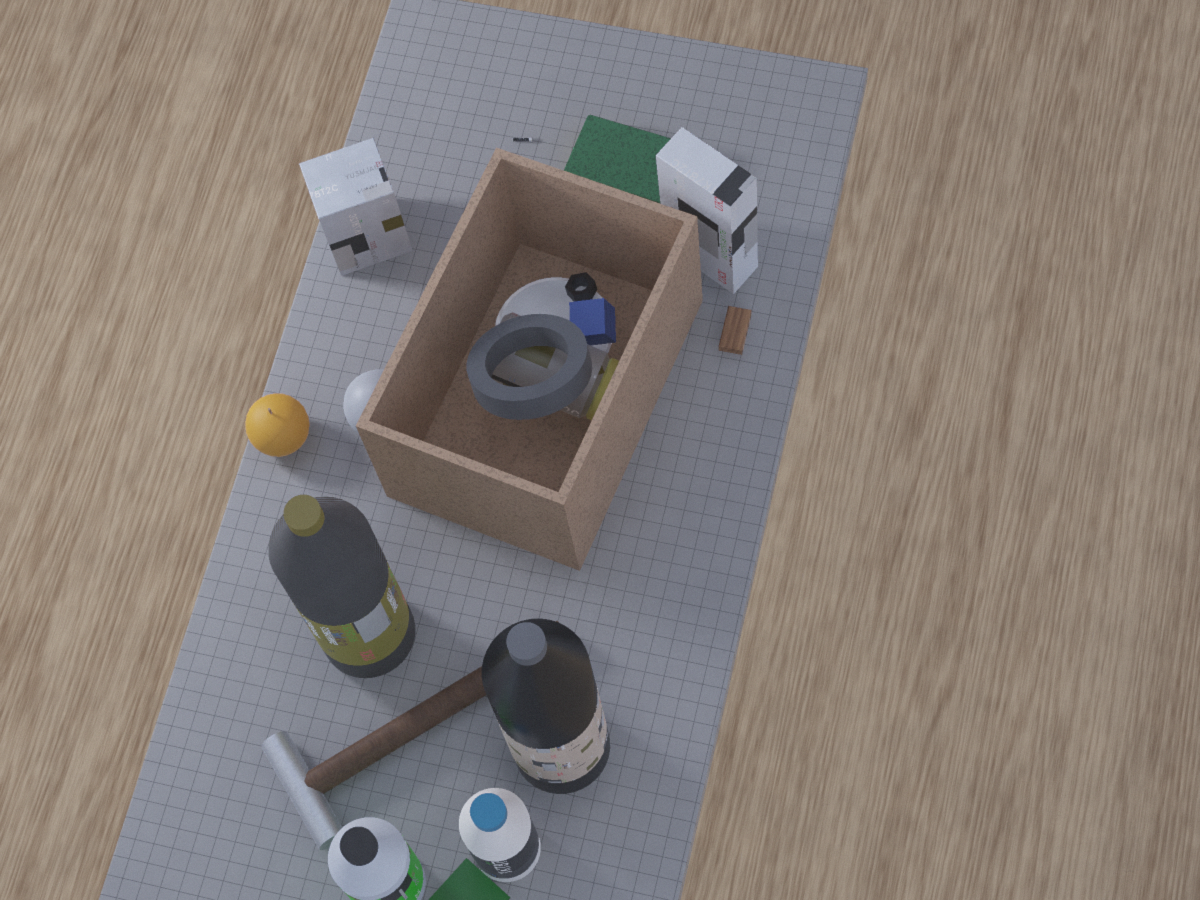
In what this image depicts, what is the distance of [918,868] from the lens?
2749 mm

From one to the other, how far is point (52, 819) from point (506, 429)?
109.9cm

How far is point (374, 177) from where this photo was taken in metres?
2.081

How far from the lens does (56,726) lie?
2.902m

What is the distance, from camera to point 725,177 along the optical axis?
1.988m

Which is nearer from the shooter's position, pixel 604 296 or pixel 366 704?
pixel 366 704

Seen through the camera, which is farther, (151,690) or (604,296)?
(151,690)

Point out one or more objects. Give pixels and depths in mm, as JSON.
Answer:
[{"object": "box", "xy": [713, 205], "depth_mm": 2001}, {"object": "bottle", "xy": [375, 862], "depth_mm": 1813}]

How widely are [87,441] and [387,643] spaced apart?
123.4 centimetres

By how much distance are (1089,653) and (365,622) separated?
4.170 feet

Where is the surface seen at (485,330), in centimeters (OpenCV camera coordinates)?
(-11.1, -11.6, 214.0)

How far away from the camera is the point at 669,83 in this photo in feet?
7.335

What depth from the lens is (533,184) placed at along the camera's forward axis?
204.1 centimetres

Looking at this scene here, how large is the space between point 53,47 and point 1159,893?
1.997 metres

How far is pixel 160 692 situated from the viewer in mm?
2910

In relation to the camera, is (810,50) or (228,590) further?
(810,50)

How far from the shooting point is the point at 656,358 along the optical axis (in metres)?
2.031

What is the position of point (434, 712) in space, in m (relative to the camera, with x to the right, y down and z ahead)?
(-0.148, 0.235, 1.973)
